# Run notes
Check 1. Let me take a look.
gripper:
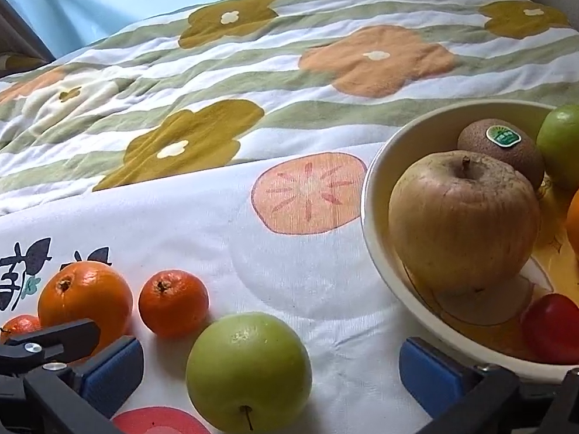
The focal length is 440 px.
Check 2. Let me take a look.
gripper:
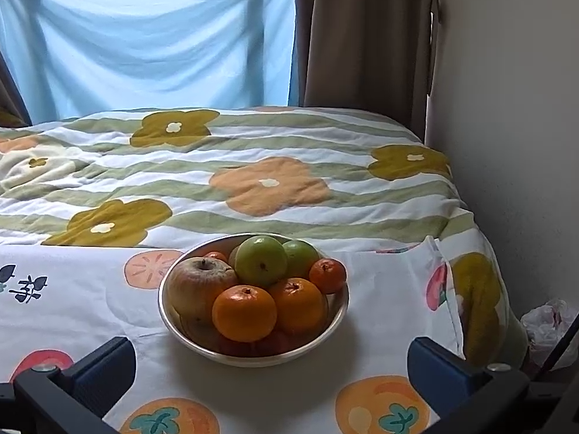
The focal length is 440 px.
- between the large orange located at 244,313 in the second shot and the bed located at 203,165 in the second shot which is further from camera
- The bed.
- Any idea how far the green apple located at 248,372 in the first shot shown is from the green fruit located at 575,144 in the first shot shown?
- About 8.7in.
